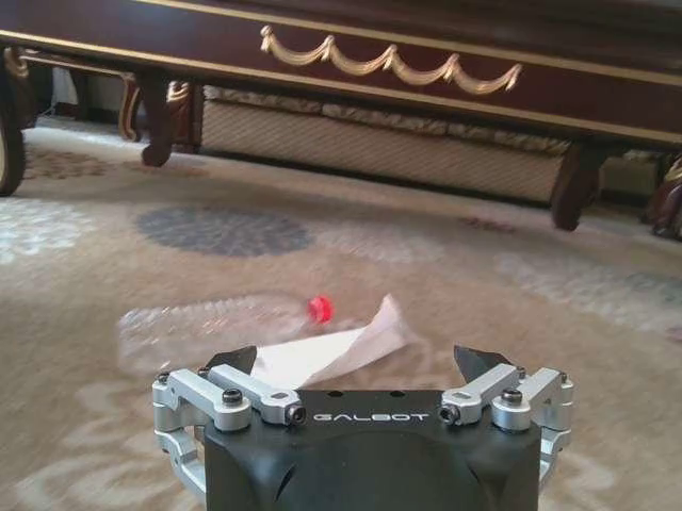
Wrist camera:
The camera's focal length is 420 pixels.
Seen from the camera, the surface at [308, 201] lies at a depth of 1.31 metres.
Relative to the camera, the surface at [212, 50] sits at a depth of 0.75 metres.
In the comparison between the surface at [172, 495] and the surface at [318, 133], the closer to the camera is the surface at [172, 495].
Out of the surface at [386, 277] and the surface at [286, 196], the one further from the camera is the surface at [286, 196].
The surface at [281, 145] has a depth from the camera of 1.92 metres.
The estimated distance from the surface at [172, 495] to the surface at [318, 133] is 1.76 metres.
